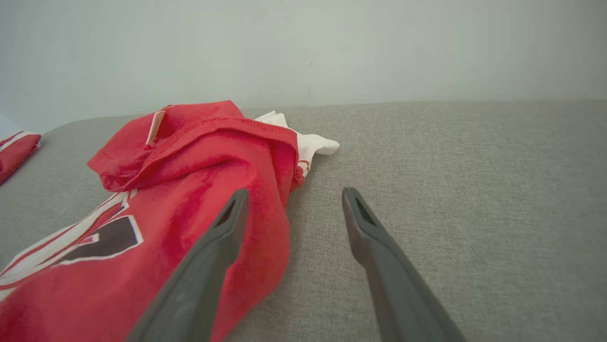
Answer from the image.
How much distance separates the camera from the jersey at (189,156)? Measure in cm. Answer in a sentence.

It's 15.0 centimetres away.

How much distance separates the camera from point (305,220)? Measure in cm. Answer in a sentence.

It's 17.1 centimetres away.

How much distance separates the camera from point (469,29)? Measure in cm. Answer in a sentence.

It's 33.8 centimetres away.

How much distance separates the camera from point (445,71)? Measure in cm. Answer in a sentence.

It's 38.6 centimetres away.

